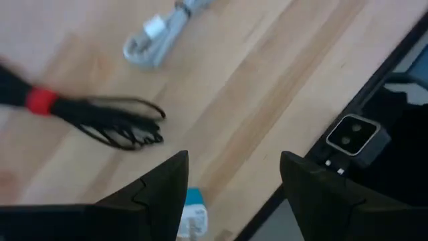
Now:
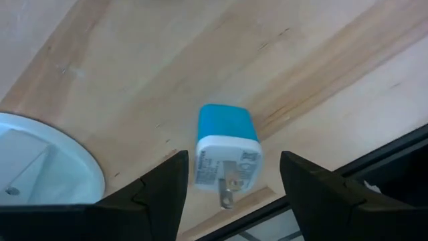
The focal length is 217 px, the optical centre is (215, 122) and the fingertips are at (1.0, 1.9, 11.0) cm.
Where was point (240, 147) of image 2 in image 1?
[193, 210]
